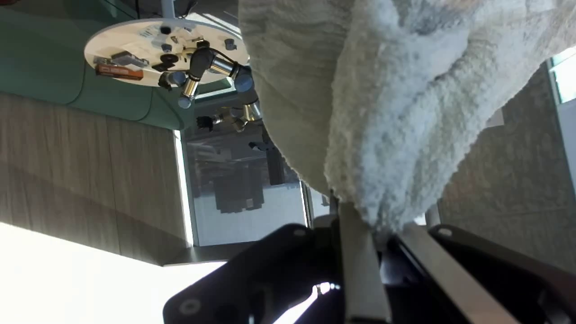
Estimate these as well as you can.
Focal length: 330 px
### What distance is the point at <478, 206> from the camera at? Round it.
approx. 81 inches

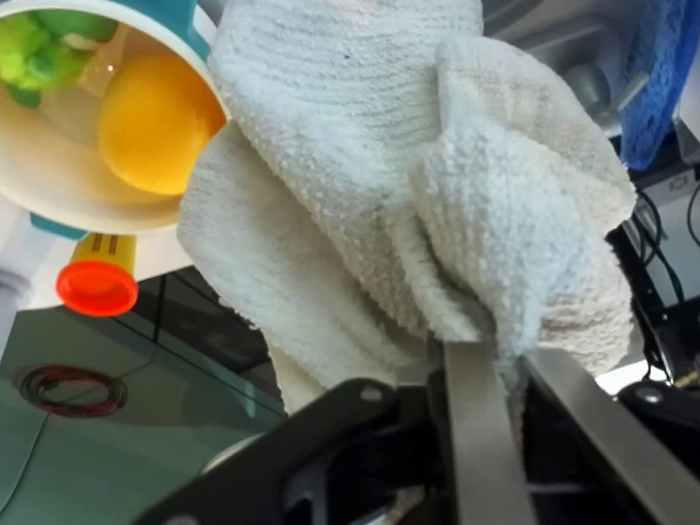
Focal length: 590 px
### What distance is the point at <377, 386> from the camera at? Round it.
approx. 5 inches

